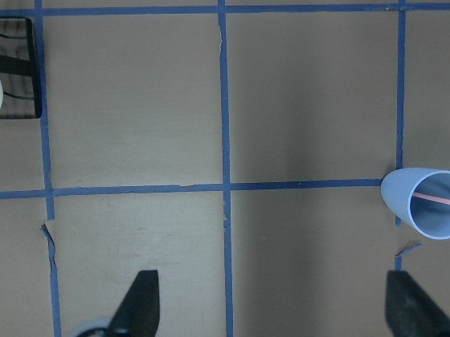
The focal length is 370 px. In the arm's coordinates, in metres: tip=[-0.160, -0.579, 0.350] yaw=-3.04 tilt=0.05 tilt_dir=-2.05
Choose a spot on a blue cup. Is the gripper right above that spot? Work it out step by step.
Blue cup: at (439, 221)
Spot straight below the gripper: (243, 170)
Offset right in the image ≈ 0.240 m
Offset up in the image ≈ -0.056 m
Image right, in the arm's axes = (cos(yaw), sin(yaw)) = (cos(-3.04), sin(-3.04)) = (-0.995, -0.101)
Image up, in the arm's axes = (-sin(yaw), cos(yaw)) = (0.101, -0.995)
Move = offset right * image right + offset up * image up = 0.240 * (-0.995, -0.101) + (-0.056) * (0.101, -0.995) = (-0.244, 0.031) m
New position = tip + move = (-0.160, -0.579) + (-0.244, 0.031) = (-0.404, -0.548) m
Distance to move = sqrt((-0.244)^2 + 0.031^2) = 0.246 m
Lined up (within 0.02 m)? 0.246 >= 0.02, so no
